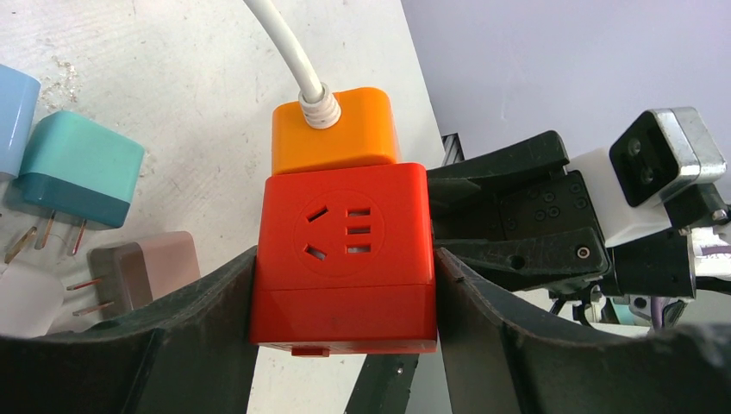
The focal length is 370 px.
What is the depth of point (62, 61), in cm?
18.4
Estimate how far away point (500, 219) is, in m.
0.239
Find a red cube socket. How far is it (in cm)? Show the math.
Location: (346, 301)
Edge pixels: (256, 263), (431, 257)
Size in the image = √((431 − 256)² + (263 − 257)²) = 175 px
True size ≈ 5.6 cm
Depth = focal length × true size ÷ size in the image = 370 × 5.6 ÷ 175 = 11.8 cm
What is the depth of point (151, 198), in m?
0.219
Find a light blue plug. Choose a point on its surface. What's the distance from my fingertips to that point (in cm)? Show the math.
Where the fingertips would meet: pixel (350, 254), depth ≈ 14.9 cm
Light blue plug: pixel (19, 85), depth ≈ 14.8 cm
Forward = object depth − fingertip depth = 14.8 − 14.9 = -0.1 cm
Right of the fingertips ≈ -13.3 cm
Down from the fingertips ≈ -6.7 cm
Straight-line distance = √(forward² + right² + down²) = √((-0.1)² + (-13.3)² + (-6.7)²) = 14.9 cm
